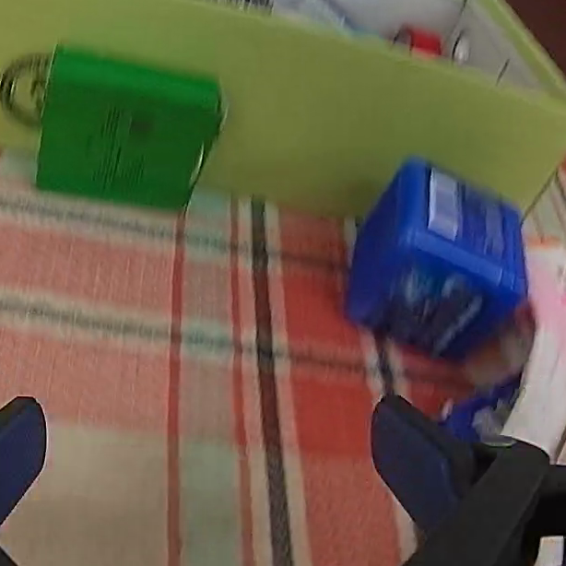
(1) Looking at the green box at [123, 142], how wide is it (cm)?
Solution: 6.5
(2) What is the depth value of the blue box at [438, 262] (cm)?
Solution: 23.4
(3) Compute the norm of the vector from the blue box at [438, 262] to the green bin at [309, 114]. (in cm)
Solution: 7.8
